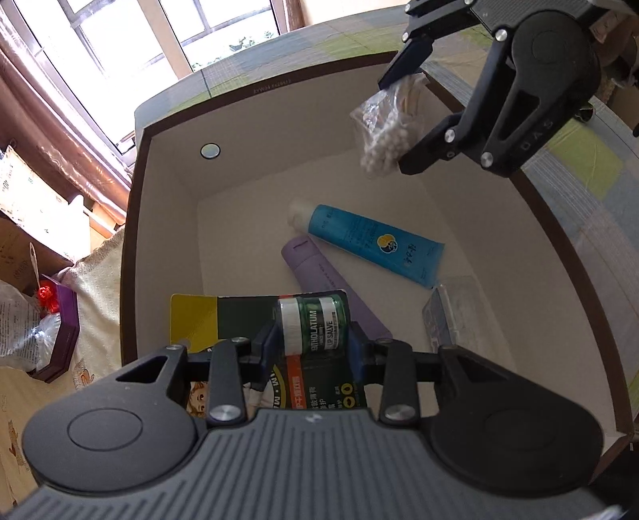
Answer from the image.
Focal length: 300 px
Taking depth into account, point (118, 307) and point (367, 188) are 648 mm apart.
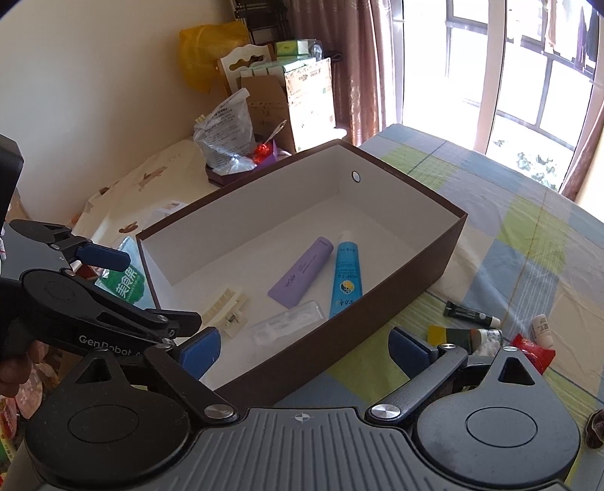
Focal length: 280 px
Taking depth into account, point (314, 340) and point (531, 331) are 325 mm apart.
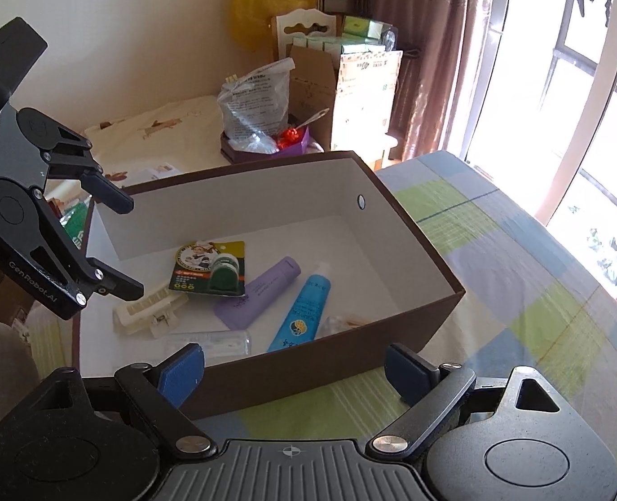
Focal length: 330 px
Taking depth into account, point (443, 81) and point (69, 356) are 1656 mm apart.
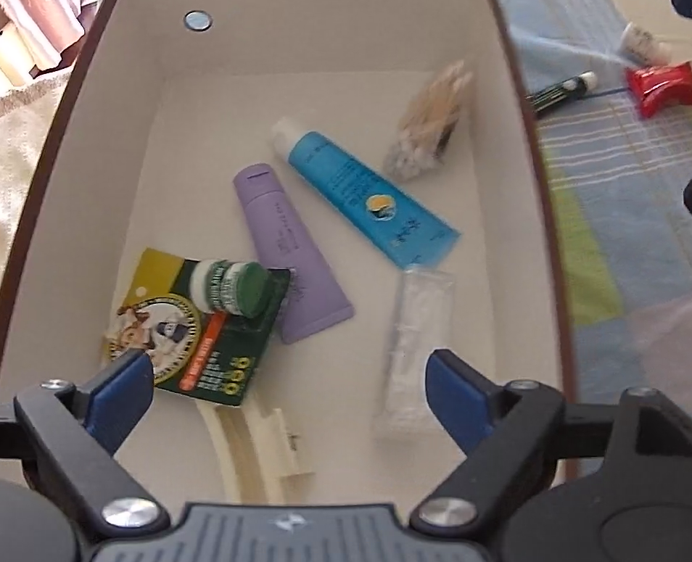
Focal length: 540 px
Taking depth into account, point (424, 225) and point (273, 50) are 177 mm apart.
